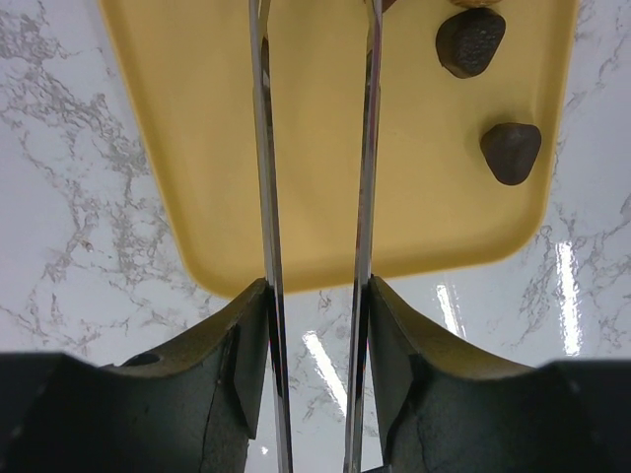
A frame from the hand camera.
proximity winner the surface at x=395, y=315 vs the surface at x=119, y=162 - The surface at x=395, y=315
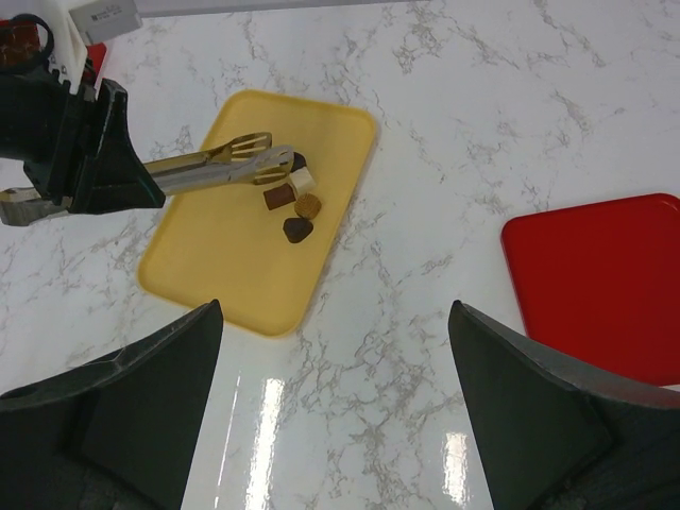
proximity winner the surface at x=615, y=17 vs the surface at x=589, y=366 - The surface at x=589, y=366
